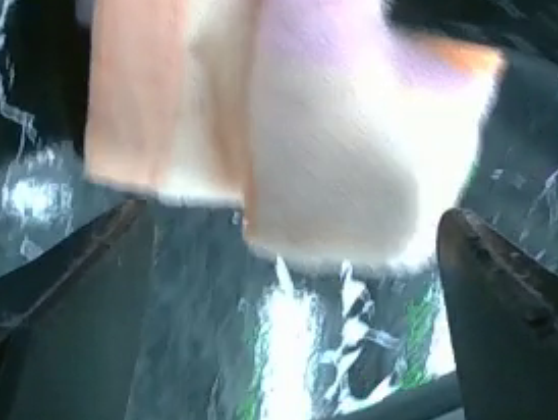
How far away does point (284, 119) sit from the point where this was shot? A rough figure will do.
Depth: 147 mm.
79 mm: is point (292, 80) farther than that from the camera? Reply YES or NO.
YES
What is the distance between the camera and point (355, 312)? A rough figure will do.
It's about 232 mm away.
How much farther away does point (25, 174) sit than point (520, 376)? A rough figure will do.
Point (25, 174) is farther by 64 mm.
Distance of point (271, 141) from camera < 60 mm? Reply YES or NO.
NO
